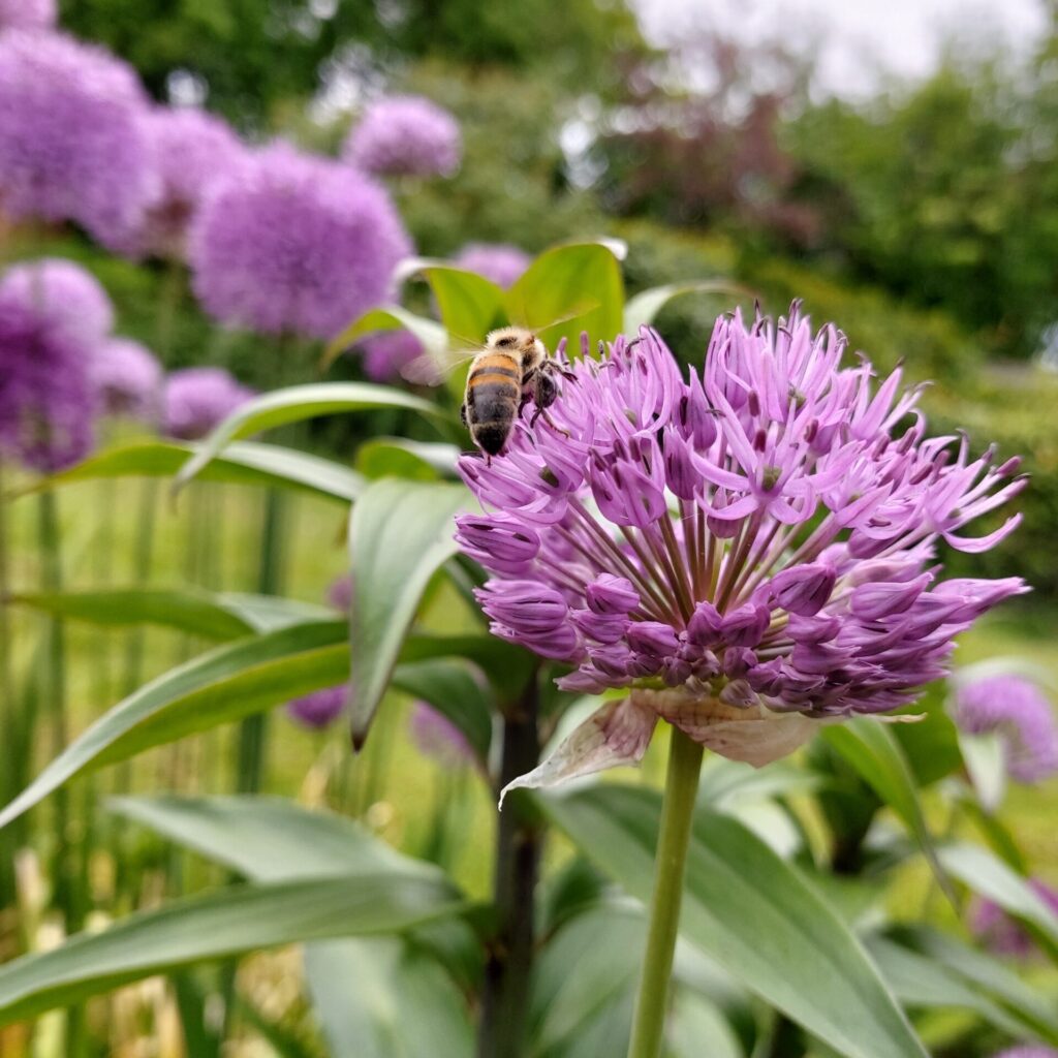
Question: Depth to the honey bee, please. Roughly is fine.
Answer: ~177 millimeters

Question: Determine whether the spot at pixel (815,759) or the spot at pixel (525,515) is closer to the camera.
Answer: the spot at pixel (525,515)

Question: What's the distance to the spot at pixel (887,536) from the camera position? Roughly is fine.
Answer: ~138 millimeters

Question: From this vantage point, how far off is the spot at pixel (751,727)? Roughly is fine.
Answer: ~138 millimeters

